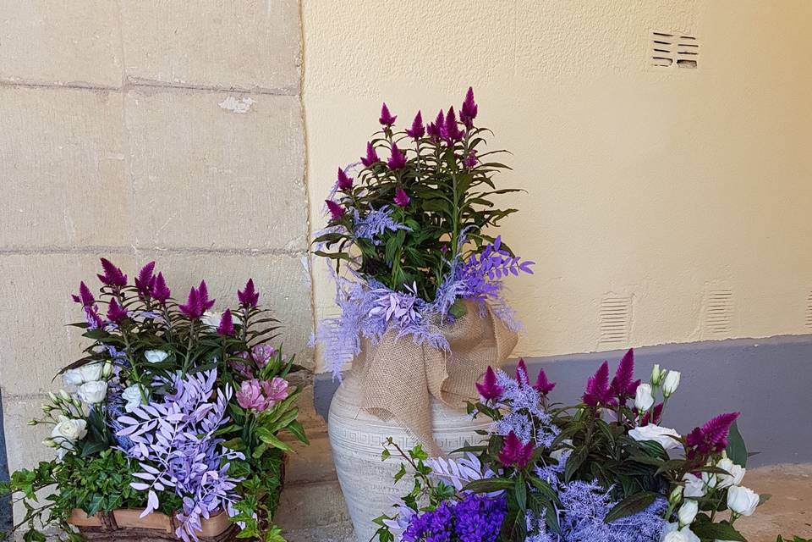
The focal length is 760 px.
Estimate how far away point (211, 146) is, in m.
1.927
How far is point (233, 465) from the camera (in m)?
1.502
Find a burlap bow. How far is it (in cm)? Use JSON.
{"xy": [430, 370], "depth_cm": 158.2}
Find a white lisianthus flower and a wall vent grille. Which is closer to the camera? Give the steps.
White lisianthus flower: pixel (656, 435), depth ≈ 121.8 cm
Wall vent grille: pixel (674, 50), depth ≈ 224.9 cm
Depths: 121.8 < 224.9
Closer to the camera: white lisianthus flower
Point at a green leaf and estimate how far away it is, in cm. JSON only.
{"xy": [630, 506], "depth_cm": 119.2}
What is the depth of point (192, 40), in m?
1.889
